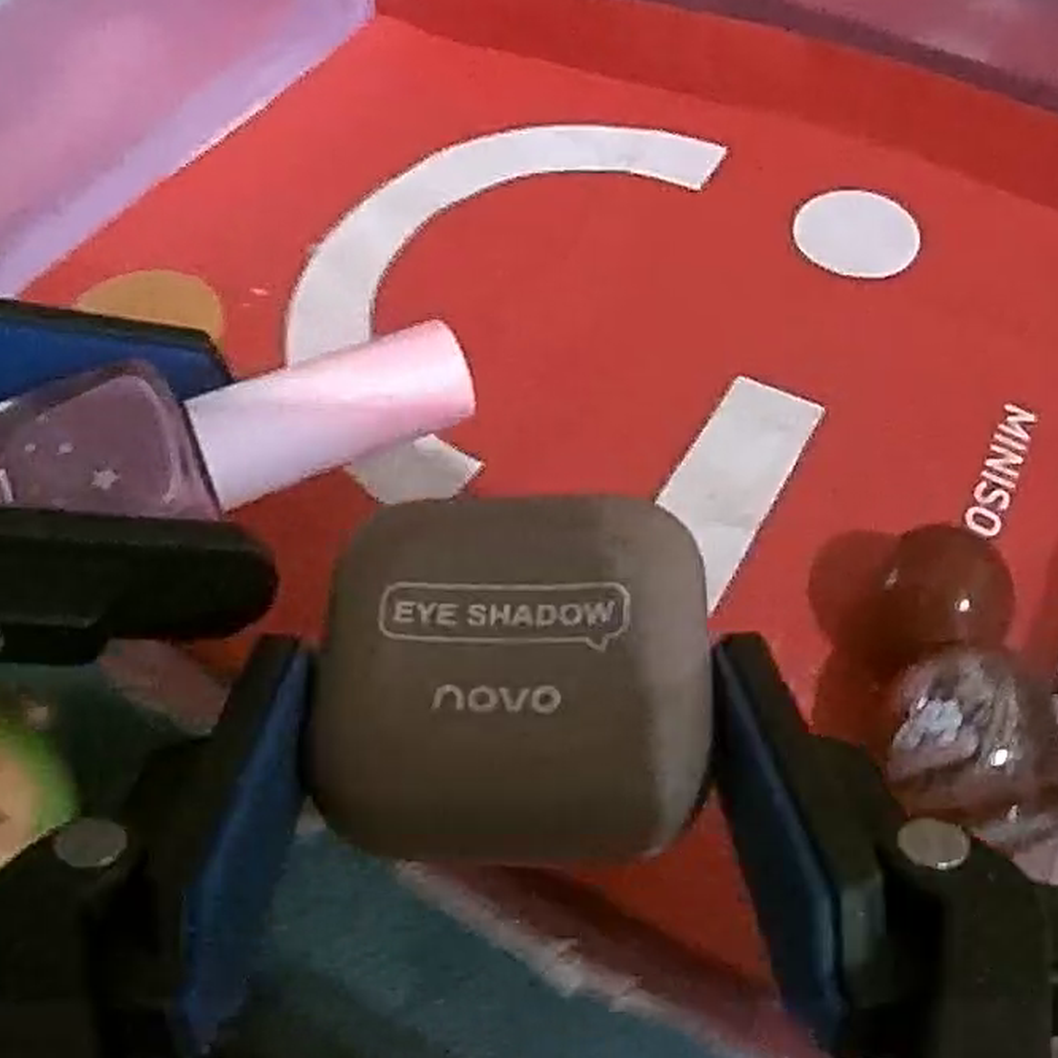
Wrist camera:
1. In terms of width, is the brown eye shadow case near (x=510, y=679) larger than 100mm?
no
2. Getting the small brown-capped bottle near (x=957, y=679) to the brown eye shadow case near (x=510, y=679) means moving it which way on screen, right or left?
left
